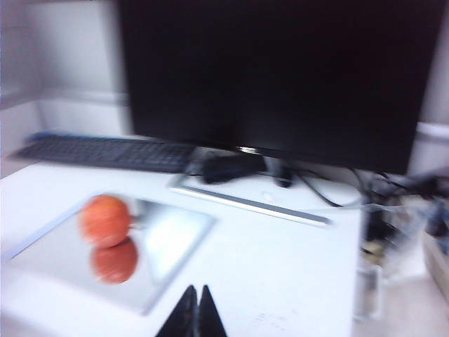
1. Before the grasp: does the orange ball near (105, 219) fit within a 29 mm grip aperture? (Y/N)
N.
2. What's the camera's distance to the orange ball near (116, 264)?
451 mm.
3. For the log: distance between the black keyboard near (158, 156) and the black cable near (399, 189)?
504 mm.
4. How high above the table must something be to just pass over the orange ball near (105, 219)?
73 mm.
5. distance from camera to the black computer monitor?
452 mm.
